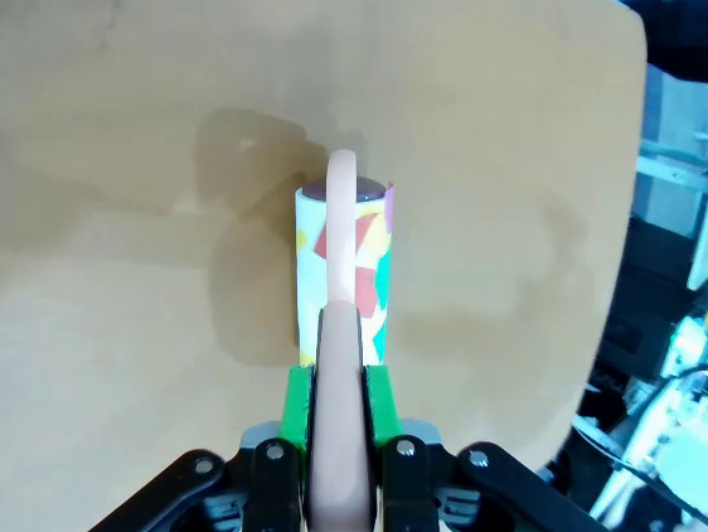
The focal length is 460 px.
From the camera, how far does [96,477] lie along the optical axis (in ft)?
0.695

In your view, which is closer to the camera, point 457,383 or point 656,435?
point 457,383

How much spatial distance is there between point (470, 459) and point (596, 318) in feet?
1.593

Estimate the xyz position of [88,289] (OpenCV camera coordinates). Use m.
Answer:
(-0.120, 0.010, 0.183)

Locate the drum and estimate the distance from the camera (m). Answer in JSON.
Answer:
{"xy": [373, 267], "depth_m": 0.204}

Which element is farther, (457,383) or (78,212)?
(457,383)

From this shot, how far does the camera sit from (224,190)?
20.6cm

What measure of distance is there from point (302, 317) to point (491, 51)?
0.208 meters

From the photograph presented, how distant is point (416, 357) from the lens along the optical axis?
1.068ft

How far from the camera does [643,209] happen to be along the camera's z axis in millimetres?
2404

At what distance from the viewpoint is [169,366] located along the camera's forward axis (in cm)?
21.8

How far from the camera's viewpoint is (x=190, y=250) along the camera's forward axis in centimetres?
20.6

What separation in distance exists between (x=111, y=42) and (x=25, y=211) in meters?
0.079

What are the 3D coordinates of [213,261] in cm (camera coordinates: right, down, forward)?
(-6.8, -0.2, 21.4)

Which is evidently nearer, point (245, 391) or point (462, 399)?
point (245, 391)

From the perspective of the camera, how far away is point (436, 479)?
0.329ft

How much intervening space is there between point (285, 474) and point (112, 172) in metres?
0.146

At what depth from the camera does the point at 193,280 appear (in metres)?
0.212
